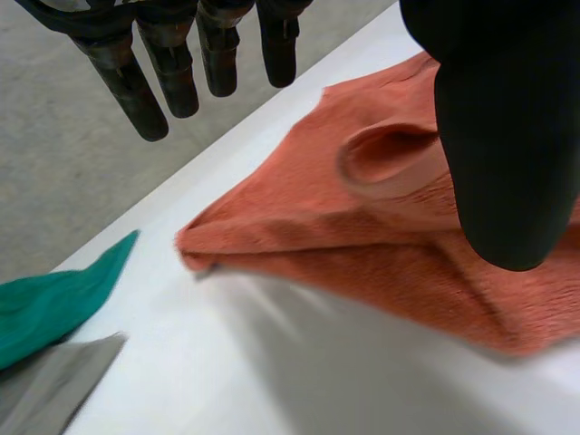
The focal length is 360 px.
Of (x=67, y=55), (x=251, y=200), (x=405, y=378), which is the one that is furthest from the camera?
(x=67, y=55)

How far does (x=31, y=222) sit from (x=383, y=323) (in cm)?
63.8

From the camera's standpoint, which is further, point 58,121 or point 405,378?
point 58,121

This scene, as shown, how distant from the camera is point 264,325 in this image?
22.1 centimetres

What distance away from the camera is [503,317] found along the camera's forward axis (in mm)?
141

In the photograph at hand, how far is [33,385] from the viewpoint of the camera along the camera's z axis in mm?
315

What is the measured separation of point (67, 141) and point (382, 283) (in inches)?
23.88

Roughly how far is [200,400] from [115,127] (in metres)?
0.559

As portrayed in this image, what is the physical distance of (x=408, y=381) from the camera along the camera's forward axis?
149 mm

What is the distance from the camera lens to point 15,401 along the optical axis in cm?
31.1

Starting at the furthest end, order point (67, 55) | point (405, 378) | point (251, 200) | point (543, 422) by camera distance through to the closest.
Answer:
point (67, 55), point (251, 200), point (405, 378), point (543, 422)

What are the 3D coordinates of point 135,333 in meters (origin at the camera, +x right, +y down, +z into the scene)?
(-0.130, 0.094, 0.296)

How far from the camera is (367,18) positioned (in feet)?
2.689

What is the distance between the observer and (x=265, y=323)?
0.222 meters

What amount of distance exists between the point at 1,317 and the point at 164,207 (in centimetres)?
23.7

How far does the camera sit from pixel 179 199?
522 millimetres

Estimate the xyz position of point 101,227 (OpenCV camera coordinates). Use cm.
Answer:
(-34.7, 1.4, 64.6)

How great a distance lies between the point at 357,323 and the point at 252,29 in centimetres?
67.9

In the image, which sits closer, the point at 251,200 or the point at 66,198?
the point at 251,200

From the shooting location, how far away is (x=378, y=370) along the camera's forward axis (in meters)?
0.160

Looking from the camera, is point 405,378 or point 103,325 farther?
point 103,325

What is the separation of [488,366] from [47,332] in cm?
38.1

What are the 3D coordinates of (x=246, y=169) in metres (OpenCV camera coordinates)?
(-0.056, -0.065, 0.458)
